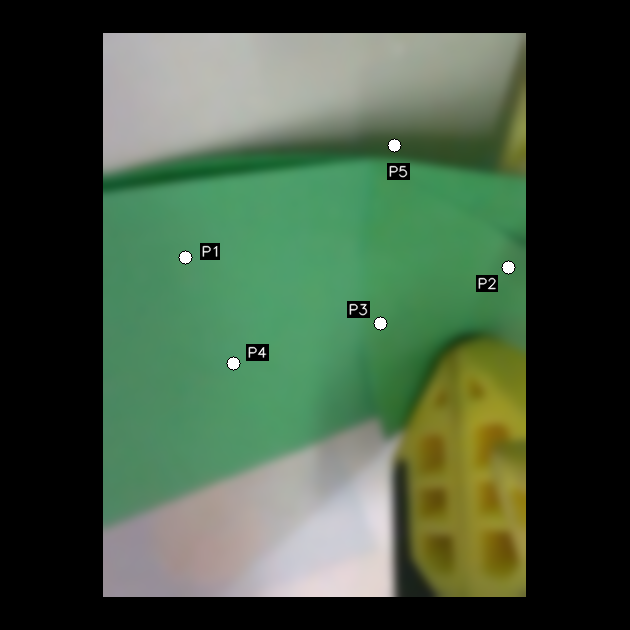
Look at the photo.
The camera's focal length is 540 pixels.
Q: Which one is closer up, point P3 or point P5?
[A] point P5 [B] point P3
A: A
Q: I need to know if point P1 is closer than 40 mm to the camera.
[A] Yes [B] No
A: B
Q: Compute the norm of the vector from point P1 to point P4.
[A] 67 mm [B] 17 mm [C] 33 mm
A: C
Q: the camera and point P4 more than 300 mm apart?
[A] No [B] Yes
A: A
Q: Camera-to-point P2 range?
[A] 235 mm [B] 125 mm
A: B
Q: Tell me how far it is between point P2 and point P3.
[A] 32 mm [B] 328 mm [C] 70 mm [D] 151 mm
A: A
